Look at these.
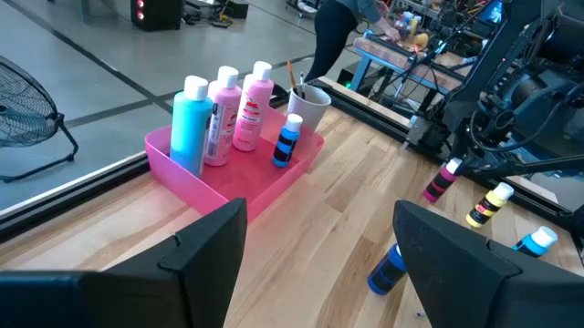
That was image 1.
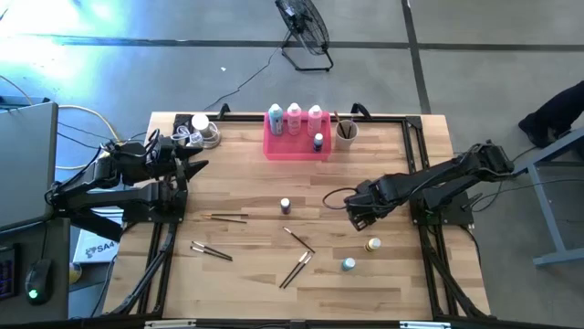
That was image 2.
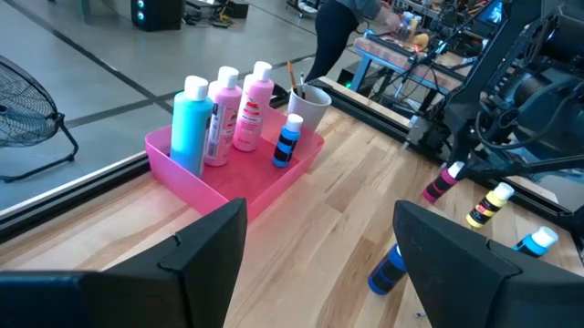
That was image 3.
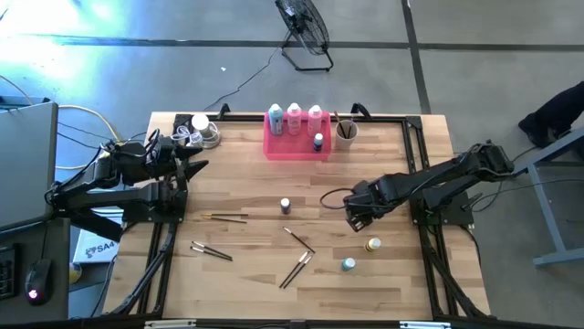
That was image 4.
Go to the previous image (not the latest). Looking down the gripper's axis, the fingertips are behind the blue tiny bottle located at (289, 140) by 0.40 m.
